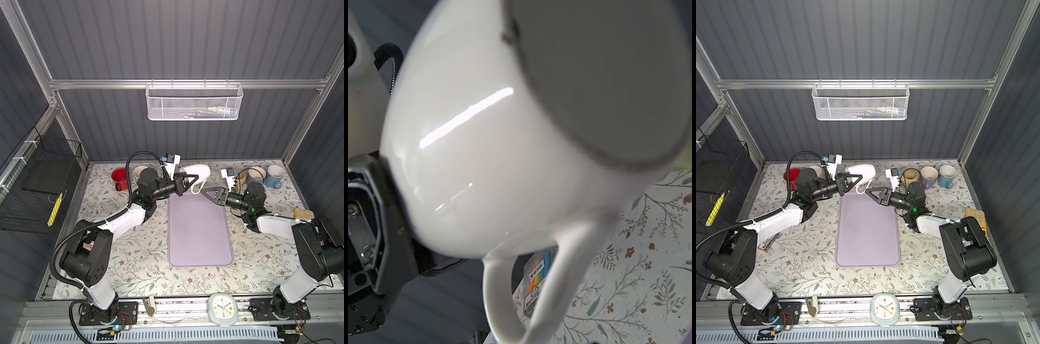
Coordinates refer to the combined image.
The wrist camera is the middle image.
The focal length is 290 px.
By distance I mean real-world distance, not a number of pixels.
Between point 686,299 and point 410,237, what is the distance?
0.304 m

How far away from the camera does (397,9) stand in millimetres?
668

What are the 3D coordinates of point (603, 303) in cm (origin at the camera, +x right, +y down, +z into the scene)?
(11.9, 17.6, 40.7)

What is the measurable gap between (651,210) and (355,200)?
0.395 meters

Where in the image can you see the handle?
(532, 297)

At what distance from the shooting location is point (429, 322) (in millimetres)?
743

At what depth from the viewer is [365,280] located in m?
0.162

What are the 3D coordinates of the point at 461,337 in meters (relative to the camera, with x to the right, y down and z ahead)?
(-0.155, 0.413, 0.761)

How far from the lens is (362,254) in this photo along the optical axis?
0.143 m

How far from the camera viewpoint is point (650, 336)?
31.3cm

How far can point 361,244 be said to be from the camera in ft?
0.481

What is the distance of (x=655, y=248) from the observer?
1.242 ft

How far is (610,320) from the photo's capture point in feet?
1.234
